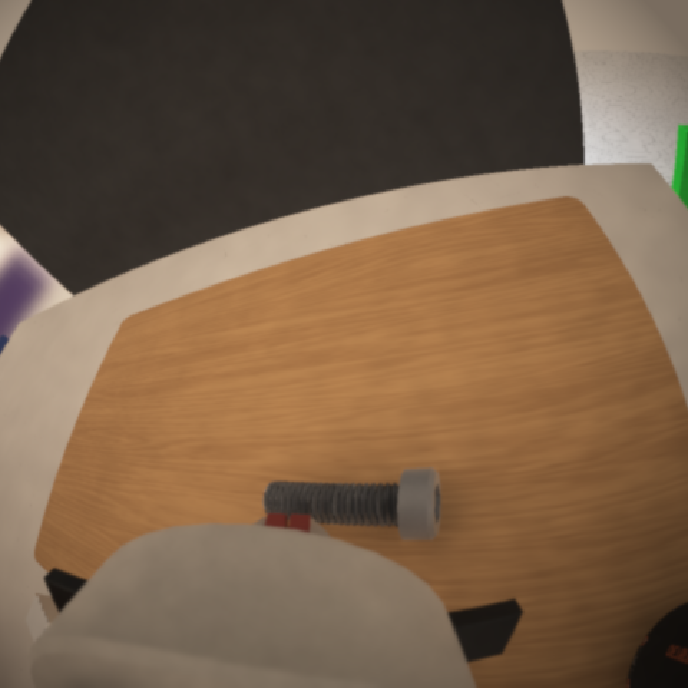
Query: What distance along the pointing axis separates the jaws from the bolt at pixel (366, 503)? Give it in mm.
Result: About 23 mm.
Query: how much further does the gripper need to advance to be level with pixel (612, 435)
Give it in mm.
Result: About 9 mm.
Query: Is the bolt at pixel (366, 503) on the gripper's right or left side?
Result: Right.
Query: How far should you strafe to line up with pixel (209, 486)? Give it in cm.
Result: Left by 5.8 cm.
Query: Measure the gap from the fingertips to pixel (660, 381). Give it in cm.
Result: About 18.5 cm.
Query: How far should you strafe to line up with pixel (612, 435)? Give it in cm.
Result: Right by 14.5 cm.
